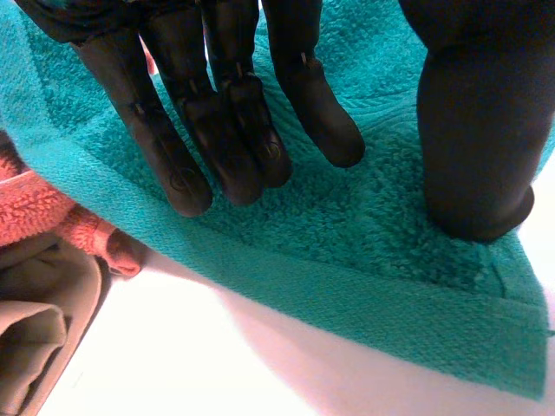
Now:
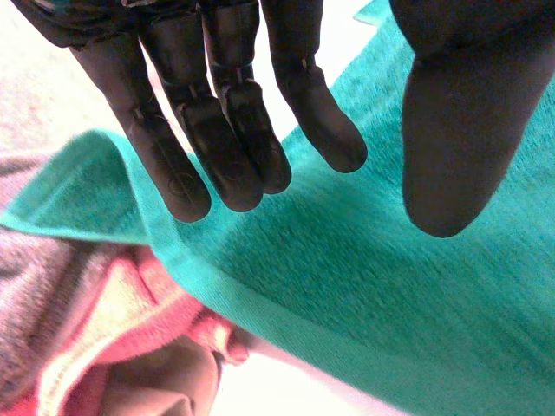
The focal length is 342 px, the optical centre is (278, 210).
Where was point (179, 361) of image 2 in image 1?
[65, 278]
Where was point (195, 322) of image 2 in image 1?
[73, 220]
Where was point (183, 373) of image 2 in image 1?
[67, 289]
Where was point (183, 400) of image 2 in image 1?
[53, 312]
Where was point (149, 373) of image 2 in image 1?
[29, 292]
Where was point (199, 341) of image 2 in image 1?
[76, 241]
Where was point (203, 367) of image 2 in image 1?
[88, 281]
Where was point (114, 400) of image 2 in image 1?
out of view
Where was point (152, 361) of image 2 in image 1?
[35, 280]
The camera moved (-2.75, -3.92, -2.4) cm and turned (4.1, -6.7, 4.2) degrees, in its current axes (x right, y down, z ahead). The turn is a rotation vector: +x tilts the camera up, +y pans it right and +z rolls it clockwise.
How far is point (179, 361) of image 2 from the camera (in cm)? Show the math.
In image 1: (65, 278)
Lens distortion: small
With the camera's turn undone = (65, 278) rotated by (-4.1, 6.7, -4.2) degrees = (120, 312)
Disparity in x = 120 - 179 = -59 px
Pixels from centre = 120 - 278 = -158 px
Depth = (focal length · move right - pixels from centre · move ahead) / disparity = (342 · (-2.75) - (-158) · (-2.4)) / (-59) = (-940.5 - 379.2) / (-59) = -1319.7 / (-59) = 22.4 cm
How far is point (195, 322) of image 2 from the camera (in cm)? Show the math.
In image 1: (73, 220)
Lens distortion: small
With the camera's turn undone = (73, 220) rotated by (-4.1, 6.7, -4.2) degrees = (125, 256)
Disparity in x = 125 - 195 = -70 px
Pixels from centre = 125 - 278 = -153 px
Depth = (focal length · move right - pixels from centre · move ahead) / disparity = (342 · (-2.75) - (-153) · (-2.4)) / (-70) = (-940.5 - 367.2) / (-70) = -1307.7 / (-70) = 18.7 cm
